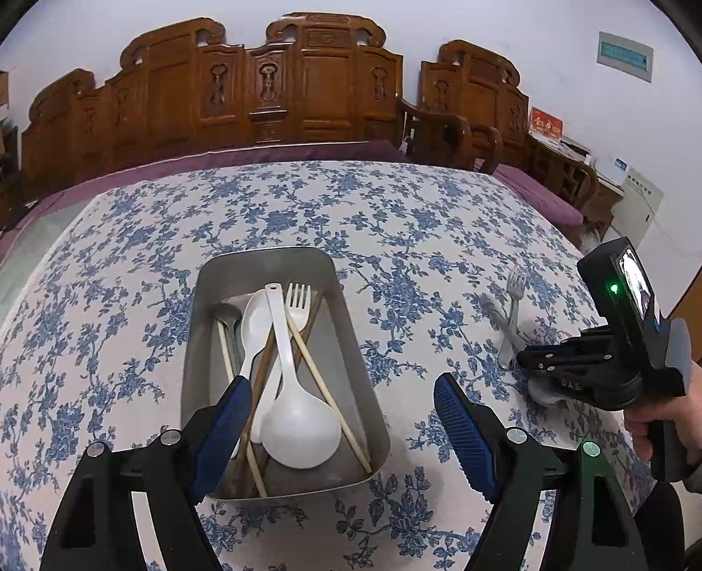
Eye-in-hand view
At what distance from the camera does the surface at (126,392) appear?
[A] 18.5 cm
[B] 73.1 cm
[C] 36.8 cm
A
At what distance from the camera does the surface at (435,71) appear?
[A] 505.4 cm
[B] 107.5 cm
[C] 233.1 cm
B
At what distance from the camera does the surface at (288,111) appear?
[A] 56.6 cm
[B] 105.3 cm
B
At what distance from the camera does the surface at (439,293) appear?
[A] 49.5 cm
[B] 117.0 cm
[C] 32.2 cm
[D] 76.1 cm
C
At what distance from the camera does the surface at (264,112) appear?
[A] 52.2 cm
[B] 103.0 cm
B
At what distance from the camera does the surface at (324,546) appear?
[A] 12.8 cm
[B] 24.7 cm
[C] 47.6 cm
A
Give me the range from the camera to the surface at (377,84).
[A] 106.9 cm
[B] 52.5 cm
A
